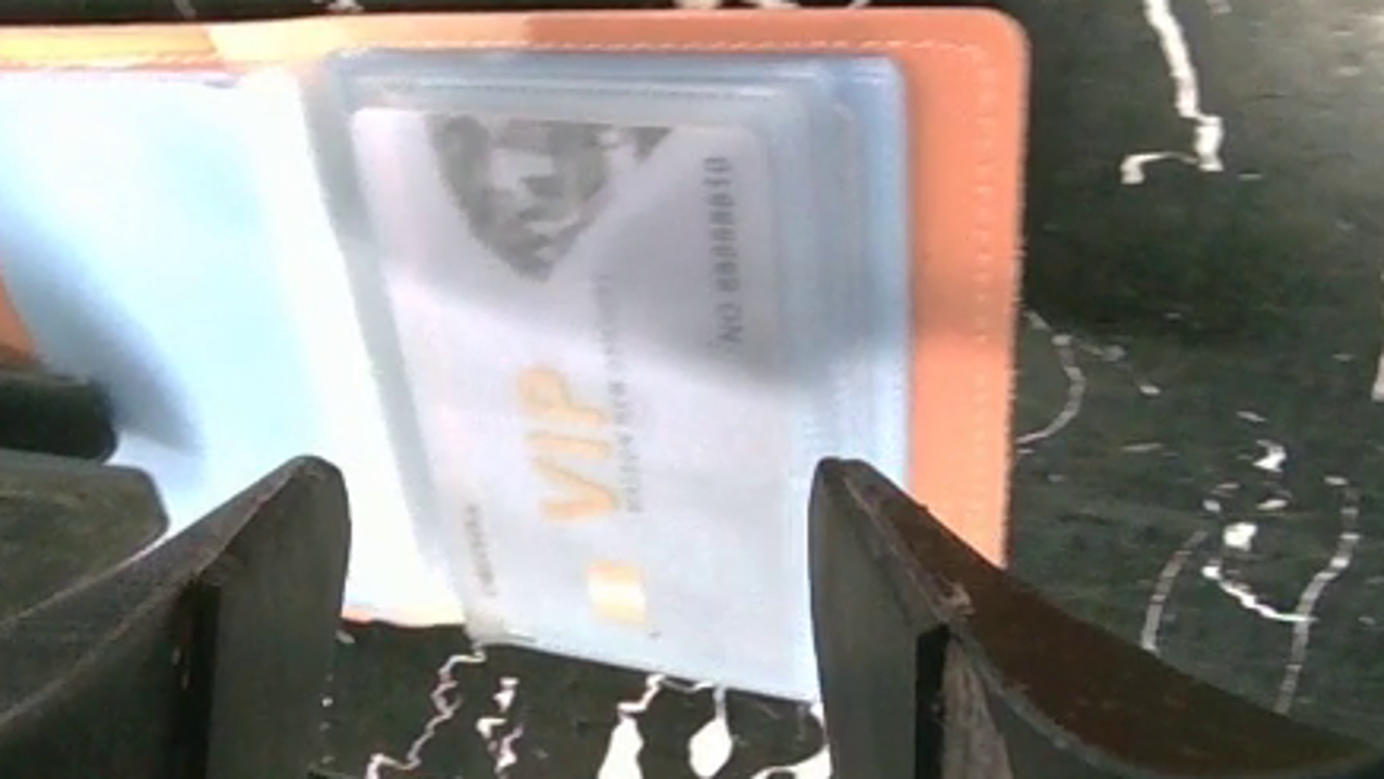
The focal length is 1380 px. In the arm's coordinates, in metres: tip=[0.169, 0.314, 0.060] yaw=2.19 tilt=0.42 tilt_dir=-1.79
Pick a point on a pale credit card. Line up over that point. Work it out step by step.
Pale credit card: at (574, 235)
Where the gripper would land: (650, 328)
Error right in the image ~ -0.010 m
Error up in the image ~ 0.012 m
Image right, in the arm's axes = (cos(yaw), sin(yaw)) = (cos(2.19), sin(2.19)) = (-0.580, 0.814)
Image up, in the arm's axes = (-sin(yaw), cos(yaw)) = (-0.814, -0.580)
Move = error right * image right + error up * image up = -0.010 * (-0.580, 0.814) + 0.012 * (-0.814, -0.580) = (-0.004, -0.015) m
Goal = tip + move = (0.169, 0.314) + (-0.004, -0.015) = (0.165, 0.299) m
Distance to move = sqrt((-0.004)**2 + (-0.015)**2) = 0.016 m
Lined up before the move (within 0.02 m)? 0.016 < 0.02, so yes
